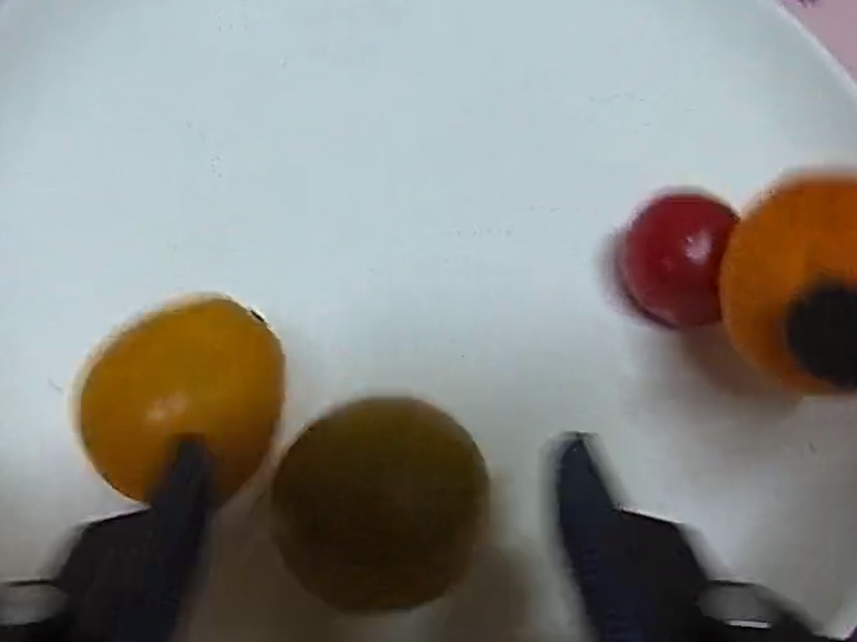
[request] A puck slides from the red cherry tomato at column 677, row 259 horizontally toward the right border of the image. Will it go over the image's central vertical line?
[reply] No
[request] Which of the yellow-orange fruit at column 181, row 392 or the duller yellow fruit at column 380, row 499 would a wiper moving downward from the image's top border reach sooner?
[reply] The yellow-orange fruit
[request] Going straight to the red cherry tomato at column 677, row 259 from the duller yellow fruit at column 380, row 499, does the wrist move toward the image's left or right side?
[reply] Right
